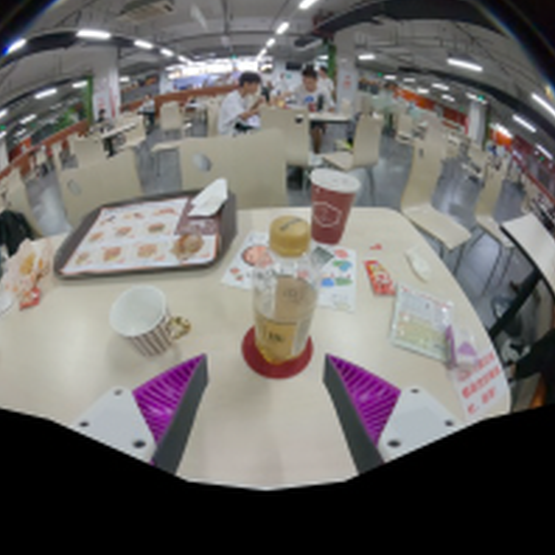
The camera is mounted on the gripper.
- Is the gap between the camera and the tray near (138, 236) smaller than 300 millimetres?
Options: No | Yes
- No
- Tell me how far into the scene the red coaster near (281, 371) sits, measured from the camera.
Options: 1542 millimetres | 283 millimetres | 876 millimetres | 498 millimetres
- 283 millimetres
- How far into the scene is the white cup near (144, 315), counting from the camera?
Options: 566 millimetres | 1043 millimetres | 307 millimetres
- 307 millimetres
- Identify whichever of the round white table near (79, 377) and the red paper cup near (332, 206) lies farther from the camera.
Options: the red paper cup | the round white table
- the red paper cup
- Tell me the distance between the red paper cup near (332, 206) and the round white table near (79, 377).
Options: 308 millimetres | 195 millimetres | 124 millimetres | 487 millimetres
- 487 millimetres
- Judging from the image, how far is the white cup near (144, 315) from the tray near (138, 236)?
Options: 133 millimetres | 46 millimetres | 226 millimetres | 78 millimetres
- 226 millimetres
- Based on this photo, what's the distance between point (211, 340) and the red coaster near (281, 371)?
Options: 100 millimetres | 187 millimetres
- 100 millimetres
